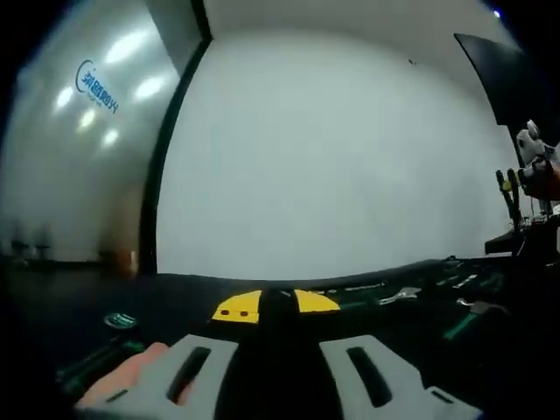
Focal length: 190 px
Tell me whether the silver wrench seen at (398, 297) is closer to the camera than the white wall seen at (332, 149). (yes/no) yes
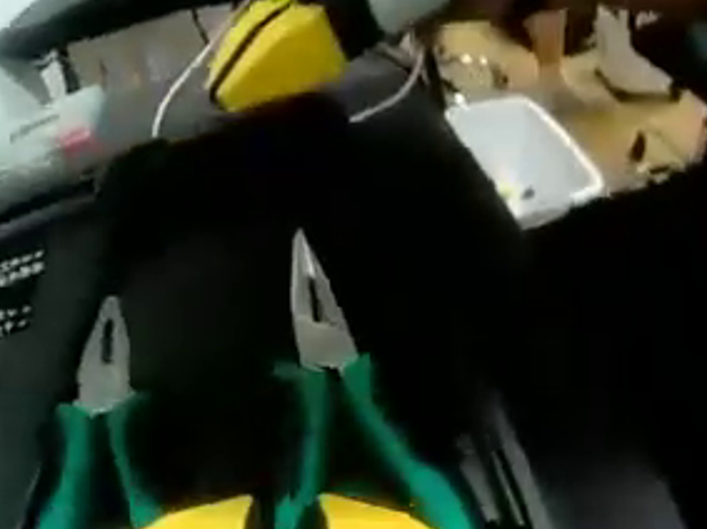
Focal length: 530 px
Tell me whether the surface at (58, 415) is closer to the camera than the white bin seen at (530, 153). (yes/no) yes
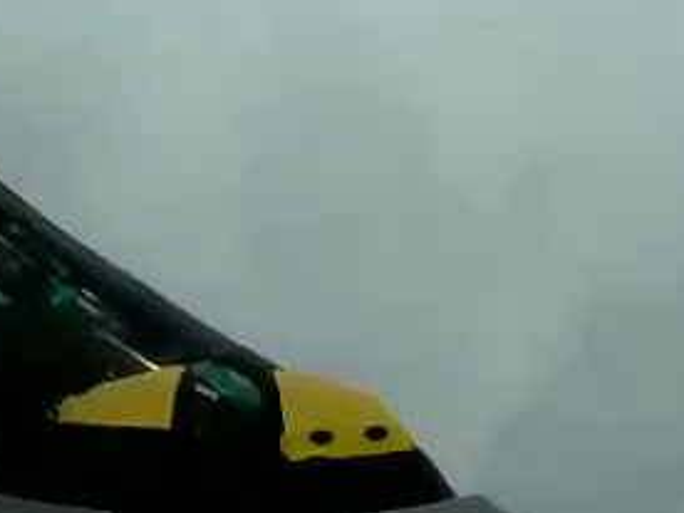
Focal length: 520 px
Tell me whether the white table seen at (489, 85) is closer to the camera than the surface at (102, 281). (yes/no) no
